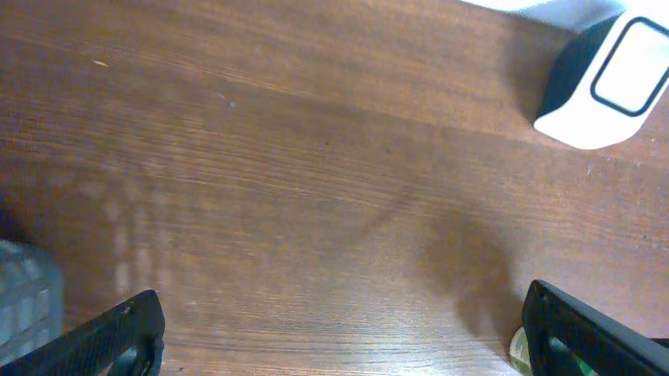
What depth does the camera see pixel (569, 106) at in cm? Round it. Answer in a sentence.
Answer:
The range from the camera to pixel (569, 106) is 35 cm.
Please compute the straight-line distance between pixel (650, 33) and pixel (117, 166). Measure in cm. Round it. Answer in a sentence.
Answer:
Pixel (117, 166) lies at a distance from pixel (650, 33) of about 54 cm.
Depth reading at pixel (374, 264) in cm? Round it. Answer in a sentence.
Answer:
By my estimate, pixel (374, 264) is 37 cm from the camera.
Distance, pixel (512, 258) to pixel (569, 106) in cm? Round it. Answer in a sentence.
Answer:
Measured point to point, pixel (512, 258) and pixel (569, 106) are 18 cm apart.
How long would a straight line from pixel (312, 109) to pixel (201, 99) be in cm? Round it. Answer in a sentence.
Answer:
The estimated distance from pixel (201, 99) to pixel (312, 109) is 11 cm.
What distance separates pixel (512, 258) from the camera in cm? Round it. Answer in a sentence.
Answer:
In this image, the depth of pixel (512, 258) is roughly 40 cm.
